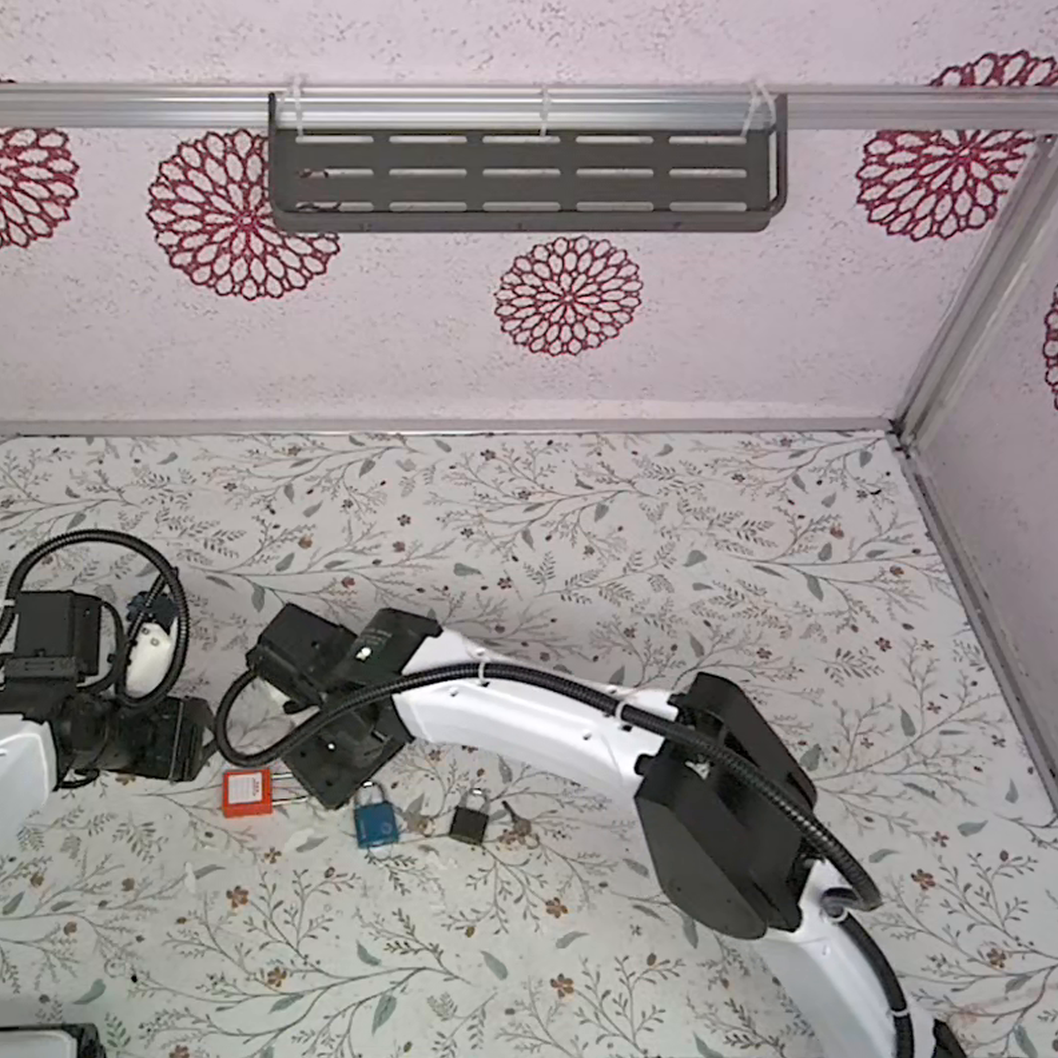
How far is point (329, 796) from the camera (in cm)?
80.1
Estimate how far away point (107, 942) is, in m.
0.852
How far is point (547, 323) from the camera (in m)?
1.179
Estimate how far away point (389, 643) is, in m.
0.675
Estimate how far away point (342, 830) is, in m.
0.914
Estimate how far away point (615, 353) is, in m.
1.212
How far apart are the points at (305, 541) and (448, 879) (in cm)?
41.2
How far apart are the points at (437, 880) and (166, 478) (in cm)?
56.7
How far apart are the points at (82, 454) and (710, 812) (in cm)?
91.2
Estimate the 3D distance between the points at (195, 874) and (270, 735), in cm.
14.8
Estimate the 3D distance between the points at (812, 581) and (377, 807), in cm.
54.5
